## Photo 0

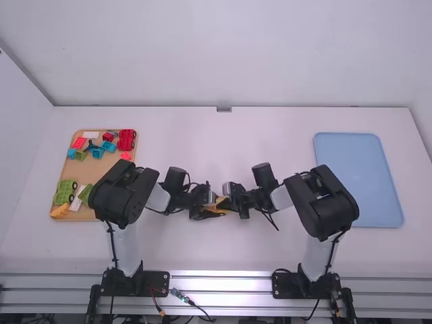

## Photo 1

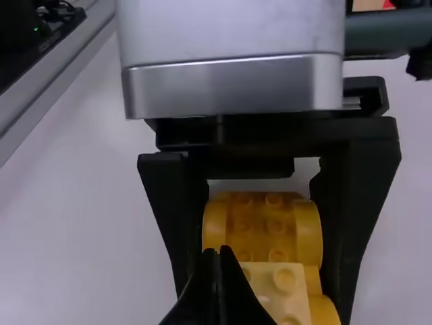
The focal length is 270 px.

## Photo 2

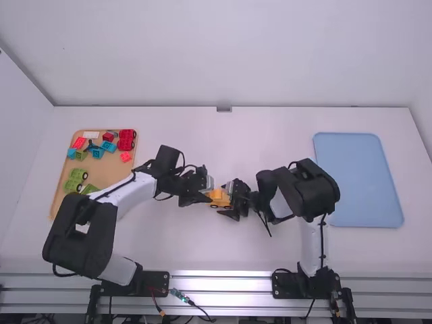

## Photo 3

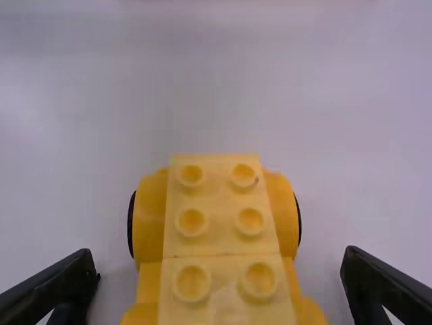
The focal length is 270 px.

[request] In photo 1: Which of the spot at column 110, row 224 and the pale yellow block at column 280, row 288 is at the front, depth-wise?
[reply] pale yellow block at column 280, row 288
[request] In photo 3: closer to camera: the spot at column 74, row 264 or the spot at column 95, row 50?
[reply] spot at column 74, row 264
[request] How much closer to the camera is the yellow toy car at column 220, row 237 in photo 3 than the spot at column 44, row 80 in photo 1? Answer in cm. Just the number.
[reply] 20.1
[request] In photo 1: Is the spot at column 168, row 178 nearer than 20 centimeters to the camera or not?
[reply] Yes.
